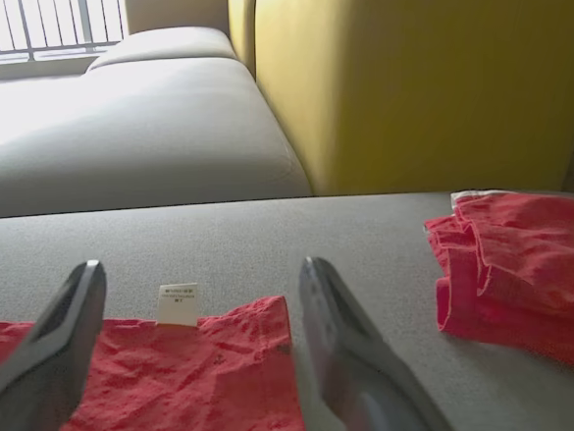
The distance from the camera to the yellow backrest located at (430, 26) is 59.1 centimetres.
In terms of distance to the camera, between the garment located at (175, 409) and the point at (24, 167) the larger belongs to the point at (24, 167).
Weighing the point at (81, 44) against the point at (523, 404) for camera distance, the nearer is the point at (523, 404).
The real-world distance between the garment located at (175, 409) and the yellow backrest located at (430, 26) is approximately 51.4 centimetres.
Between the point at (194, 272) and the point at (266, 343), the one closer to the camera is the point at (266, 343).
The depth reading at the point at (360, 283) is 36.5 centimetres.
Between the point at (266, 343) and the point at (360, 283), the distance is 10.3 centimetres.
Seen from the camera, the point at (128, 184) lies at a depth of 67.1 centimetres.
